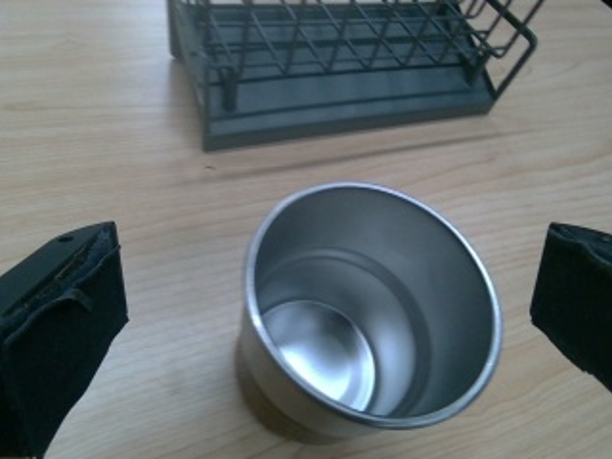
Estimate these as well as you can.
How far away does the spot at pixel [551, 75] sit from the point where this was shot? (in centimetres)
40.5 centimeters
please estimate depth for the spot at pixel [584, 60]
(in centimetres)
43.7 centimeters
What's the depth of the spot at pixel [16, 102] in this frame? (in centimetres)
23.9 centimeters
Of the spot at pixel [414, 140] and the spot at pixel [190, 125], which has the smaller depth?
the spot at pixel [190, 125]
Is the spot at pixel [230, 312] at a shallower depth than the spot at pixel [603, 46]? (Y/N)
Y
Give the 3D distance separating the spot at pixel [584, 60] and the spot at pixel [414, 140]. (in centimetres)
27.1 centimeters
